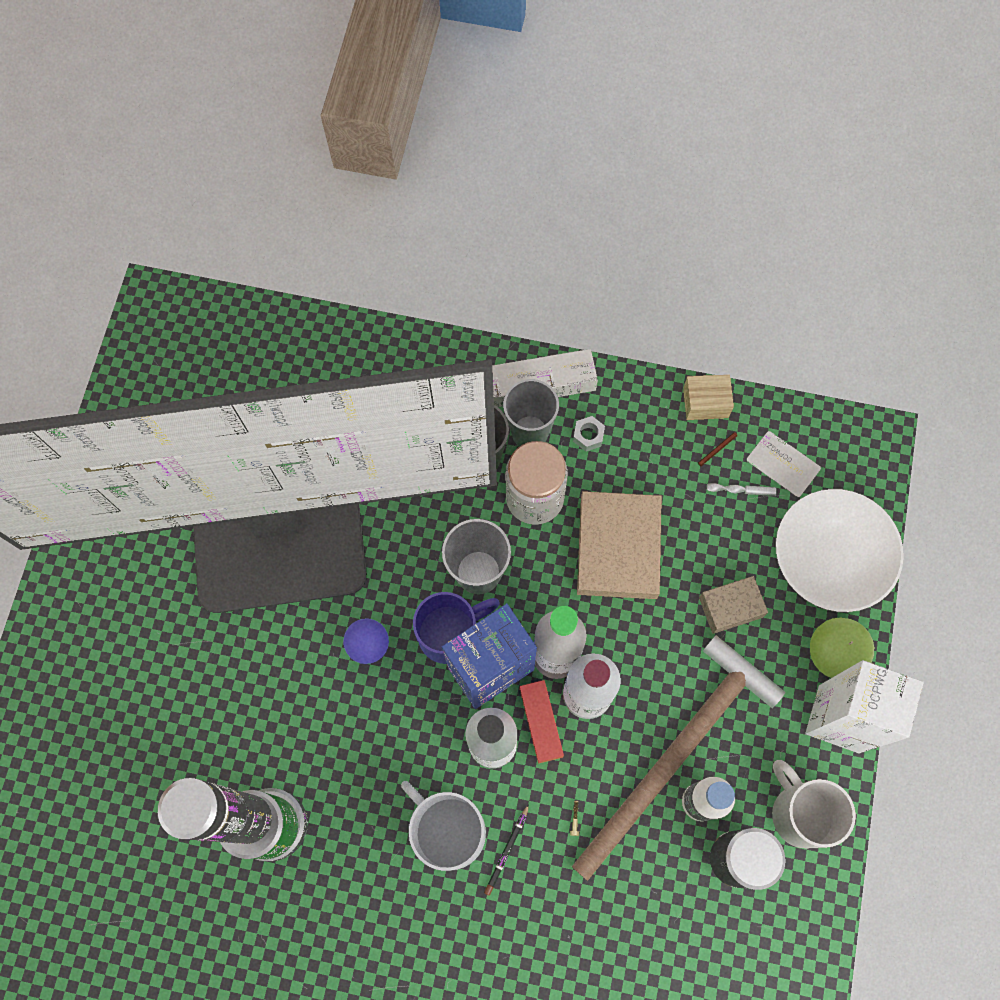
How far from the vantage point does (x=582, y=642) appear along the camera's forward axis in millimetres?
1357

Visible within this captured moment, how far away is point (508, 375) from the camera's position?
157.6cm

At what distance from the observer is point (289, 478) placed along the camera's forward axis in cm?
130.6

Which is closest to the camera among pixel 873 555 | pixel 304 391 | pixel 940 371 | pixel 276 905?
pixel 304 391

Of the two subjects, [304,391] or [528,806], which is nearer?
[304,391]

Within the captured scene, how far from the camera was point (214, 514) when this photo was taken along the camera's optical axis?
4.559 feet

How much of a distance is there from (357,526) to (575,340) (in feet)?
3.719

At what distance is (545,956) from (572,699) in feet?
1.011

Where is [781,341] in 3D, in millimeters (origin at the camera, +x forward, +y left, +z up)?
(2547, -611, 344)

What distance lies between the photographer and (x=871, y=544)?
1527 millimetres

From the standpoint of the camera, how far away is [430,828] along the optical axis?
1435 millimetres

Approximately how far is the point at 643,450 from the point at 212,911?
2.618 ft

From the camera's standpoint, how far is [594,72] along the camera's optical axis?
9.038 ft

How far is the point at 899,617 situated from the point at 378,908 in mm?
1370

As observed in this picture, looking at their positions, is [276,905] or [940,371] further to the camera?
[940,371]

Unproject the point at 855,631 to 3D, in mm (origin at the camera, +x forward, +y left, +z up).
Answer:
(1438, -436, -161)

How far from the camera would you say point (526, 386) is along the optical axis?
59.68 inches

